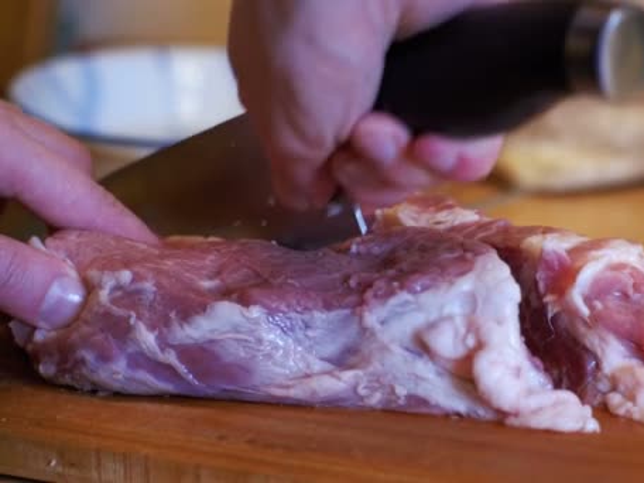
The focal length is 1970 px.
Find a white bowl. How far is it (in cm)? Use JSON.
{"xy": [130, 96], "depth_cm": 112.2}
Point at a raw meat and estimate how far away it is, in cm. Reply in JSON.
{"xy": [386, 321], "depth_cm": 66.4}
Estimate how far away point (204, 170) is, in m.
0.76
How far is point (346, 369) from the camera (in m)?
0.67
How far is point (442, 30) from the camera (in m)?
0.62
